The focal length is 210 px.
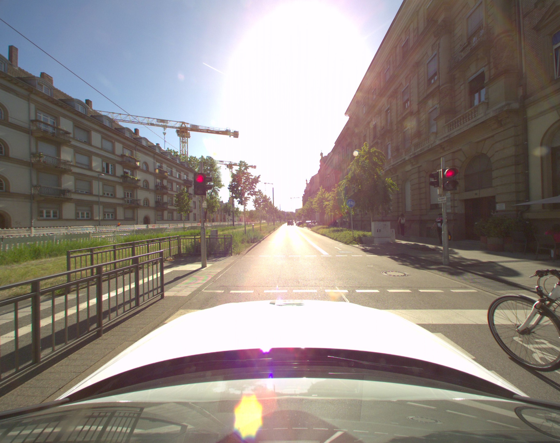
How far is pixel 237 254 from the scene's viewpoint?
9.91 meters

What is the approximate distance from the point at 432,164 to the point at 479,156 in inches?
130

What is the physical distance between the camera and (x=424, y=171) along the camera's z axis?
16031mm

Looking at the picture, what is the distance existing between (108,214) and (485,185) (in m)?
40.4

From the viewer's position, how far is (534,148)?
8.87m

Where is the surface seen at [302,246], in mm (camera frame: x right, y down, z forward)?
(1178, 1604, 13102)

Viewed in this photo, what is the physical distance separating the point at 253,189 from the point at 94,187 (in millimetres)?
24584

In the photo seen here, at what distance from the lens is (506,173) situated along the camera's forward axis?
9.81m

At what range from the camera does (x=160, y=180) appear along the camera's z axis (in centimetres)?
4180

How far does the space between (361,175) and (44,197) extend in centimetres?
3014

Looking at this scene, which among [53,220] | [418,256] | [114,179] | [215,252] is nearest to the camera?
[418,256]

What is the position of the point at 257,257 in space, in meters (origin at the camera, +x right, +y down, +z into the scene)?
(-1.14, 1.58, 9.09)

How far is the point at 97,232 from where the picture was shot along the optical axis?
608 inches

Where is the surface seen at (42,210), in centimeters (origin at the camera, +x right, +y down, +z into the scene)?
(-2494, -100, 2162)

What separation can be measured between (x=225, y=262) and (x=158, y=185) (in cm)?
4097

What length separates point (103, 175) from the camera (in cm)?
2862

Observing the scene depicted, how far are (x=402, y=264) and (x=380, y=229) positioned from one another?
7191mm

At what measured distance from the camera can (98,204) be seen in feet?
90.6

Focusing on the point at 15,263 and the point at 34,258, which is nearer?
the point at 15,263

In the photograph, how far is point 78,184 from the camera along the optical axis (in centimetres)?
2550

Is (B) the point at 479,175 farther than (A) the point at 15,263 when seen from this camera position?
Yes

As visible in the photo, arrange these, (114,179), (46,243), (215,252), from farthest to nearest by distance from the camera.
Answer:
(114,179), (46,243), (215,252)

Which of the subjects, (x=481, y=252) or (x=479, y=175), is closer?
(x=481, y=252)
